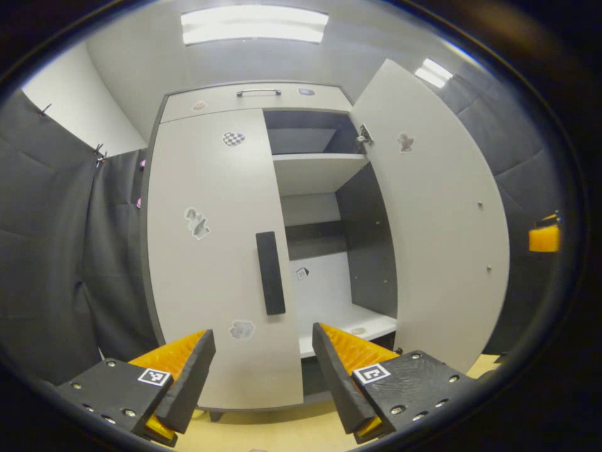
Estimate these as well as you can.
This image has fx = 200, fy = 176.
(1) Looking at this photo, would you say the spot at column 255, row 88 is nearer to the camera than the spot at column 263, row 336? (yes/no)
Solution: no
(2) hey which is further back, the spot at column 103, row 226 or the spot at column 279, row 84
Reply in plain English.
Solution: The spot at column 103, row 226, by depth.
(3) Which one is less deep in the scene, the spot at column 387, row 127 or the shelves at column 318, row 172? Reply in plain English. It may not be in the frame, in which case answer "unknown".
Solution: Should be the spot at column 387, row 127.
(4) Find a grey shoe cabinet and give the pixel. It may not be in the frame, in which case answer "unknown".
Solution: column 261, row 97
